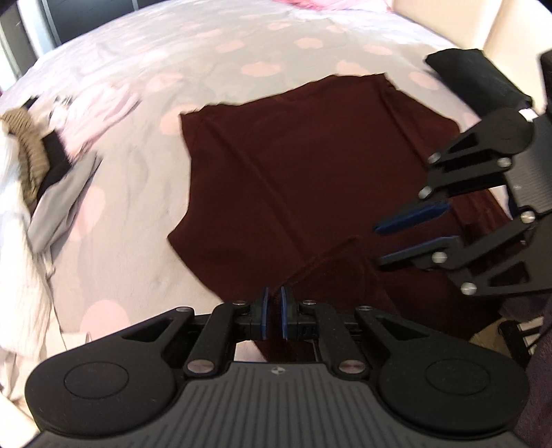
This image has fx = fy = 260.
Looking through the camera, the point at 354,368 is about 5.7cm away.
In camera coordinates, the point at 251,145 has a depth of 28.1cm.
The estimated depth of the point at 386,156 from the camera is 28.5cm.
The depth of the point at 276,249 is 21.7cm.
